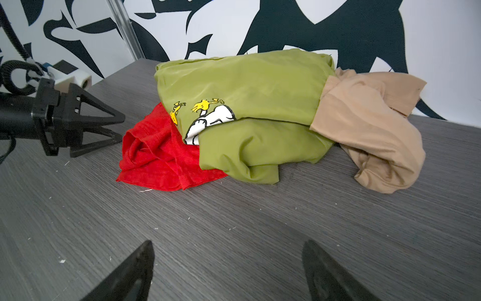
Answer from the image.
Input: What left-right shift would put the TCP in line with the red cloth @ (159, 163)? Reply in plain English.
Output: Measured left/right from the fingertips, the red cloth @ (159, 163) sits 11.5 centimetres to the left.
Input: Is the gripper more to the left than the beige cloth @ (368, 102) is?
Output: Yes.
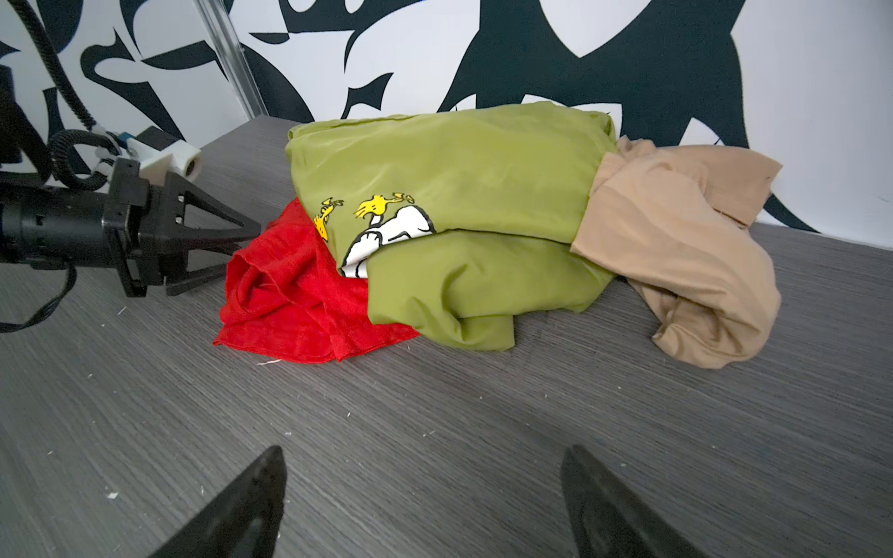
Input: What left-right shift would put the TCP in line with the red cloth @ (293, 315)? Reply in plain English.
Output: Measured left/right from the fingertips, the red cloth @ (293, 315) sits 11.7 centimetres to the left.
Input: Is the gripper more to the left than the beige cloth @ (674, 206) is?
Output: Yes.
